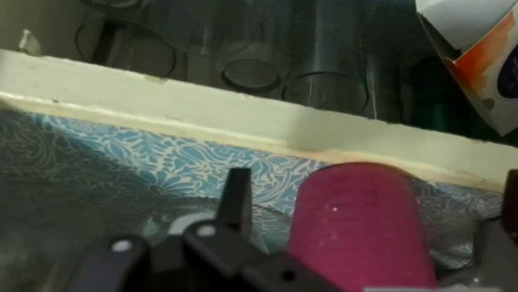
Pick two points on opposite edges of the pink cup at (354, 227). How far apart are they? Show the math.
Physical size ≈ 6.1 cm
Edges: (289, 233), (424, 222)
Apparent size = √((424 − 289)² + (233 − 222)²) = 135 px
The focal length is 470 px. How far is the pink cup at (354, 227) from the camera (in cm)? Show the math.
Distance = focal length × physical size / apparent size = 470 × 6.1 / 135 = 21.2 cm
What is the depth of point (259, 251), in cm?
10.1
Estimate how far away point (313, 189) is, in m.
0.218
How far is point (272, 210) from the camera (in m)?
0.274
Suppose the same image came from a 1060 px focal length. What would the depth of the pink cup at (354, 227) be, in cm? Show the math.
Distance = focal length × physical size / apparent size = 1060 × 6.1 / 135 = 47.9 cm
